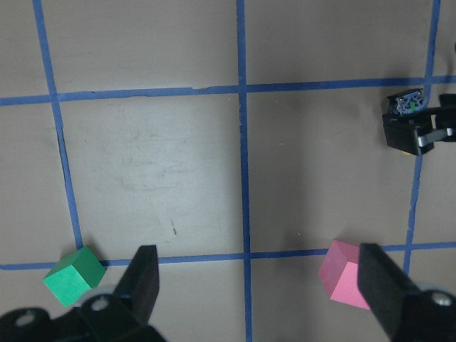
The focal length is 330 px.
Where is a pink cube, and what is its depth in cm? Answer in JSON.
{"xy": [338, 272], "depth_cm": 44.5}
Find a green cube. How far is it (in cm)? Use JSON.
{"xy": [78, 273], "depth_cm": 43.8}
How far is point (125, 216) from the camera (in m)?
0.465
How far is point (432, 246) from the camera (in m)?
0.491
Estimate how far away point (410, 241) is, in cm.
48.8
